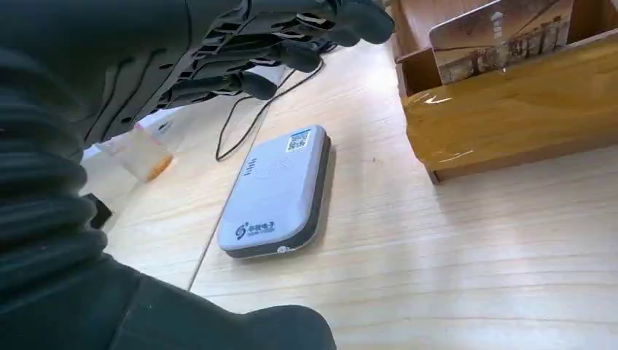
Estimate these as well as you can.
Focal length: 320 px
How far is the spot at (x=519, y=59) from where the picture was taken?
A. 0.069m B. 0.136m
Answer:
B. 0.136m
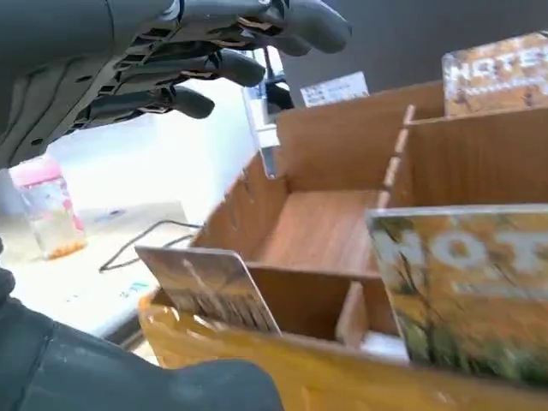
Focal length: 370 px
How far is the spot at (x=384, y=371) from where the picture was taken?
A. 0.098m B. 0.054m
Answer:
A. 0.098m
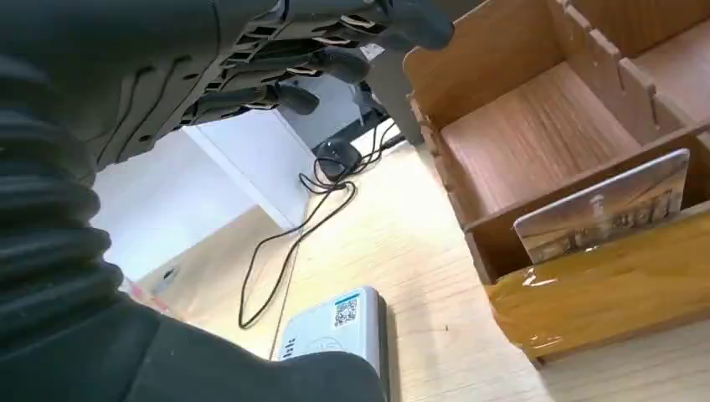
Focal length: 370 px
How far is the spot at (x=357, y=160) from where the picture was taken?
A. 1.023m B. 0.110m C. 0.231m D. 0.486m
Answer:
D. 0.486m
